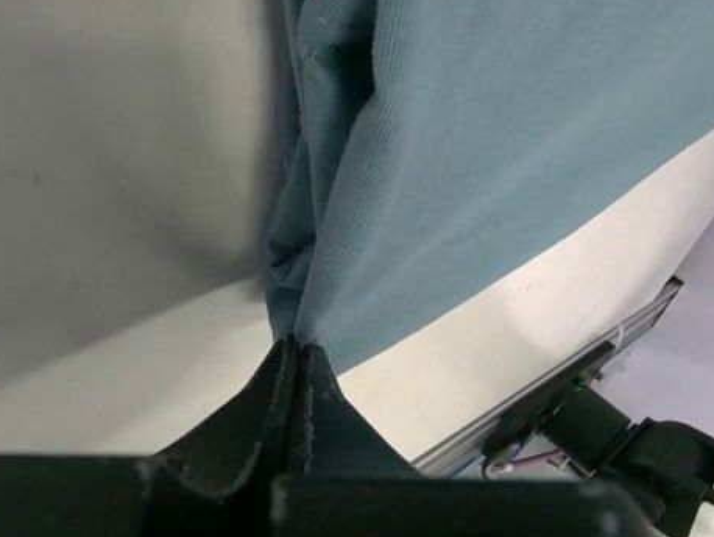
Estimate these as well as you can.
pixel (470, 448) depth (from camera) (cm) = 49
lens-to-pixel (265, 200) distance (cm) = 15
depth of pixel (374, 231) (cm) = 14
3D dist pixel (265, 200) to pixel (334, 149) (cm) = 3
